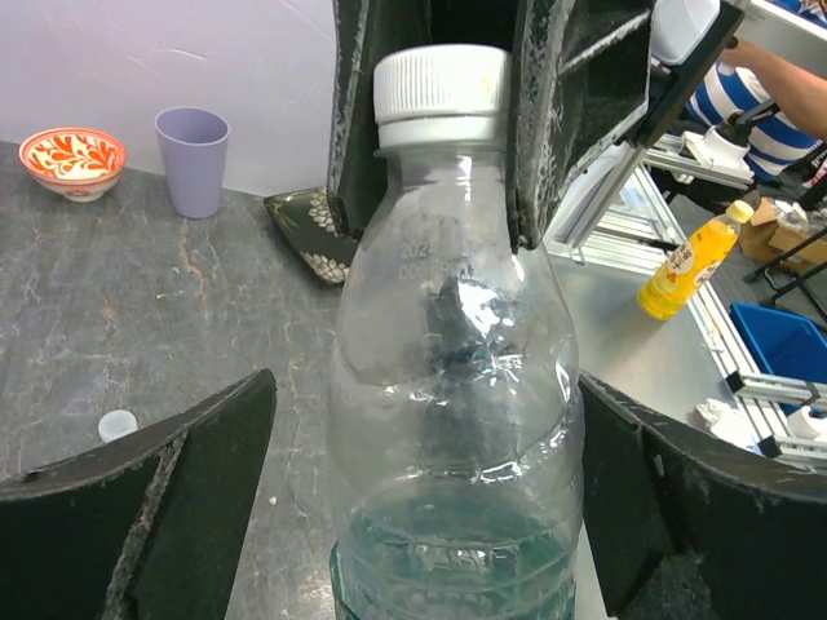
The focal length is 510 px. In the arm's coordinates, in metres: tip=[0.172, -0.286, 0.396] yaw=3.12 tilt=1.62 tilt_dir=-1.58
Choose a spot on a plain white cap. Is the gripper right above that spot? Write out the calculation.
Plain white cap: pixel (437, 93)
Spot straight below the gripper: (415, 374)
Gap right in the image ≈ -0.014 m (measured parallel to the ground, though from here the point appears right of the landing spot)
Gap up in the image ≈ 0.010 m
Image right, in the arm's axes = (cos(yaw), sin(yaw)) = (cos(3.12), sin(3.12)) = (-1.000, 0.022)
Image up, in the arm's axes = (-sin(yaw), cos(yaw)) = (-0.022, -1.000)
Move = gap right · image right + gap up · image up = -0.014 · (-1.000, 0.022) + 0.010 · (-0.022, -1.000) = (0.014, -0.010) m
New position = tip + move = (0.172, -0.286) + (0.014, -0.010) = (0.186, -0.296) m
Length of the move = √(0.014² + (-0.010)²) = 0.017 m
Lined up (within 0.02 m)? 0.017 < 0.02, so yes
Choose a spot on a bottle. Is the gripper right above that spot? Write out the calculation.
Bottle: pixel (455, 406)
Spot straight below the gripper: (415, 374)
Gap right in the image ≈ -0.001 m
Gap up in the image ≈ -0.035 m
Image right, in the arm's axes = (cos(yaw), sin(yaw)) = (cos(3.12), sin(3.12)) = (-1.000, 0.022)
Image up, in the arm's axes = (-sin(yaw), cos(yaw)) = (-0.022, -1.000)
Move = gap right · image right + gap up · image up = -0.001 · (-1.000, 0.022) + (-0.035) · (-0.022, -1.000) = (0.002, 0.035) m
New position = tip + move = (0.172, -0.286) + (0.002, 0.035) = (0.174, -0.251) m
Length of the move = √(0.002² + 0.035²) = 0.035 m
Lined up (within 0.02 m)? 0.035 ≥ 0.02, so no
